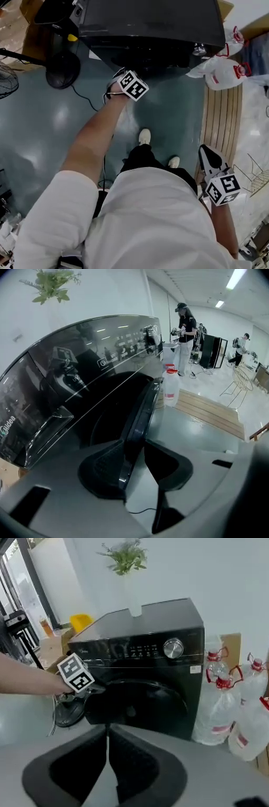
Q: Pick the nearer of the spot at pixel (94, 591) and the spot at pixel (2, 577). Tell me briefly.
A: The spot at pixel (94, 591) is nearer the lens.
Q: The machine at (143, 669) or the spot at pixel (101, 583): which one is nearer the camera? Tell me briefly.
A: The machine at (143, 669) is closest.
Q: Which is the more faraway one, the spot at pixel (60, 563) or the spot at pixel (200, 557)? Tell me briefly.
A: It would be the spot at pixel (60, 563).
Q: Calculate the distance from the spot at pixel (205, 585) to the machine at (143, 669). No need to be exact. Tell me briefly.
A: approx 0.84 m
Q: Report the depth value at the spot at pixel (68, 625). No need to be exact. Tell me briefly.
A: Around 1.72 m.
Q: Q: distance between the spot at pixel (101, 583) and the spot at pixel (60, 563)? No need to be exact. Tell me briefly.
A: Looks like 0.81 m.
